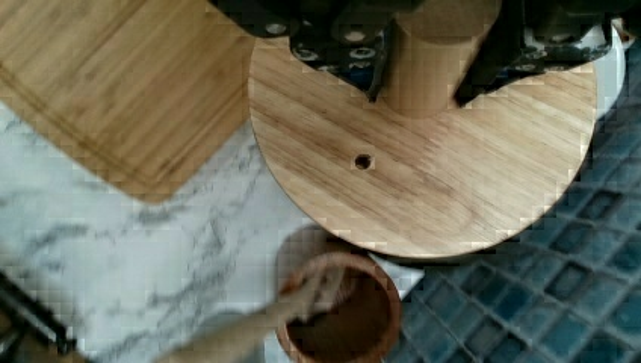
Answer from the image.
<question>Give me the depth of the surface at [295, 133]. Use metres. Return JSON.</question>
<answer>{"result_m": 0.177}</answer>
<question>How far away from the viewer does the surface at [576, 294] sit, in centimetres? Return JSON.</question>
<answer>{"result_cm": 31.4}</answer>
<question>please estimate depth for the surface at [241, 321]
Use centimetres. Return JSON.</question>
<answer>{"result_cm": 22.4}</answer>
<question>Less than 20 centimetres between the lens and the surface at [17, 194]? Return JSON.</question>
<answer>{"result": false}</answer>
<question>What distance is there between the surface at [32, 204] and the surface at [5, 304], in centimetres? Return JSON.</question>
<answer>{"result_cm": 10.7}</answer>
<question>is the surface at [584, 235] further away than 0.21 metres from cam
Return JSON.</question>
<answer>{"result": true}</answer>
